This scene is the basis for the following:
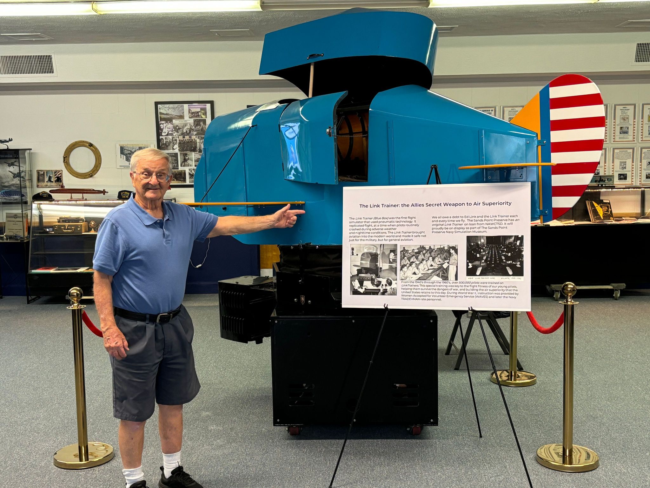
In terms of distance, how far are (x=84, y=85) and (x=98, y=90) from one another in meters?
0.19

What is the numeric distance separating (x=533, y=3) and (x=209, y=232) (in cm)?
485

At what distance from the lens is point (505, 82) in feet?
24.0

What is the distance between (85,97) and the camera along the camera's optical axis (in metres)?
7.46

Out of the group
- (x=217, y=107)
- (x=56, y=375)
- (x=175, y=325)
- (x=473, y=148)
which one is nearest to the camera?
(x=175, y=325)

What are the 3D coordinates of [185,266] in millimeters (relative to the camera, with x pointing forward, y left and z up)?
(2447, 629, -100)

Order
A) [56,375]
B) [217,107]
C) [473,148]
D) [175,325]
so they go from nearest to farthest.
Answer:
1. [175,325]
2. [473,148]
3. [56,375]
4. [217,107]

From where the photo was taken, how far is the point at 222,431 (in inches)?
125

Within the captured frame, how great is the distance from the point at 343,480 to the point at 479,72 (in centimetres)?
588

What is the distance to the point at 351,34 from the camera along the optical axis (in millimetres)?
3107

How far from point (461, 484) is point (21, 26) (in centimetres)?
682

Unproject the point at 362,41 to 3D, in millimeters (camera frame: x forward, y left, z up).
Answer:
(3082, -212, 1150)

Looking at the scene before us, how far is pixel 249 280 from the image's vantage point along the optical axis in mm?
3879

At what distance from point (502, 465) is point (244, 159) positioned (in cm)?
224

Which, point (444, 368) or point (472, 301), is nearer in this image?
point (472, 301)

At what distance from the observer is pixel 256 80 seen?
7.25m

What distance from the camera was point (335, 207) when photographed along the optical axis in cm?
301

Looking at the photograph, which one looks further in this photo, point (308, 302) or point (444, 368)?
point (444, 368)

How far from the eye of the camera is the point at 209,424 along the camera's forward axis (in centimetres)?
327

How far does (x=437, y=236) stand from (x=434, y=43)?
4.70 feet

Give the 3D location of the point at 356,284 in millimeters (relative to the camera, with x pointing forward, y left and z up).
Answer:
(2615, -154, -194)

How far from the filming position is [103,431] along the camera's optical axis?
3.20 meters

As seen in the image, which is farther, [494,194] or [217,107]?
[217,107]
